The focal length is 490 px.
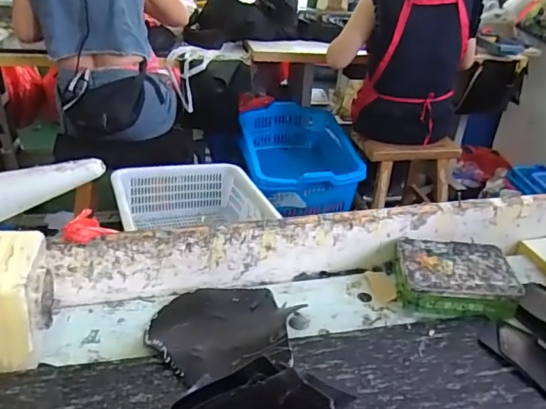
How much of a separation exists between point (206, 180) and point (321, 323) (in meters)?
0.855

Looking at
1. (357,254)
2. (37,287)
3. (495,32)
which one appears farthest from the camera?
(495,32)

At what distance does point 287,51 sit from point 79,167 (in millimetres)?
1603

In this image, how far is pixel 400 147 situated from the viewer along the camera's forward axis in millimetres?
1846

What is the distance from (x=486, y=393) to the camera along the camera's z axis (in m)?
0.508

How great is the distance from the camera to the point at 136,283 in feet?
2.063

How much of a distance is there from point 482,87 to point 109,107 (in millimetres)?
1722

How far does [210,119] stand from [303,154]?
456mm

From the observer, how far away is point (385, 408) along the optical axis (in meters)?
0.485

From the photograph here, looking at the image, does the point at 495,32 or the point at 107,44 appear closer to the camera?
the point at 107,44

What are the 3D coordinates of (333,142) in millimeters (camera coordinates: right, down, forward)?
(256, -263, 2065)

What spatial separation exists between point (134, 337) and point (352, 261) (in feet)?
1.041

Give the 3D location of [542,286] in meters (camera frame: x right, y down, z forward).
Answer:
(0.394, 0.120, 0.699)

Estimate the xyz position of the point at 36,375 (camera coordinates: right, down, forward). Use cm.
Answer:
(-23.5, 17.1, 49.5)

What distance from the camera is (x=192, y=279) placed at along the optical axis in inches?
25.48

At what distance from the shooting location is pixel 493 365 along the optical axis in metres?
0.543

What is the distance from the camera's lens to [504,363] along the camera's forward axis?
1.801 ft

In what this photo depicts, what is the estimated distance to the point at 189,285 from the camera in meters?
0.649

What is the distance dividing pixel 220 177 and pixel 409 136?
794 millimetres

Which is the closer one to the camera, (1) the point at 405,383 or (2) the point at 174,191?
(1) the point at 405,383

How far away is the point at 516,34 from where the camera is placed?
7.873ft

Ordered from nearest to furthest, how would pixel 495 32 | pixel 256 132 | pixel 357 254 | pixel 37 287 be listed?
1. pixel 37 287
2. pixel 357 254
3. pixel 256 132
4. pixel 495 32
